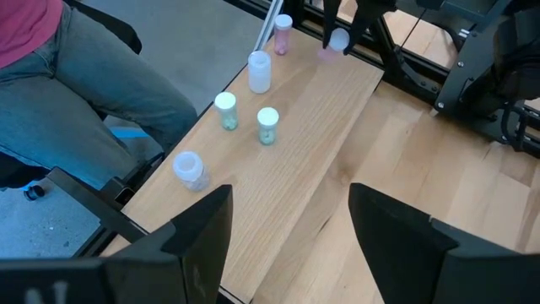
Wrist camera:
Prompt: If a banner gradually covered the image from the top down, which of the small medicine bottle near column 225, row 100 or the white cap near column 188, row 167 would be hidden first?
Response: The small medicine bottle.

Prompt: Is the white cap near column 188, row 167 more or less of a hazard to an arm working on the left side of the view than to one on the right?
Response: More.

Prompt: Seen from the camera, would moving rightward make the gripper's sideways miss of the small medicine bottle near column 225, row 100 worse?
Response: Yes.

Prompt: Should someone who says the small medicine bottle near column 225, row 100 appears left of the gripper in the wrist camera view be corrected?
Response: No.

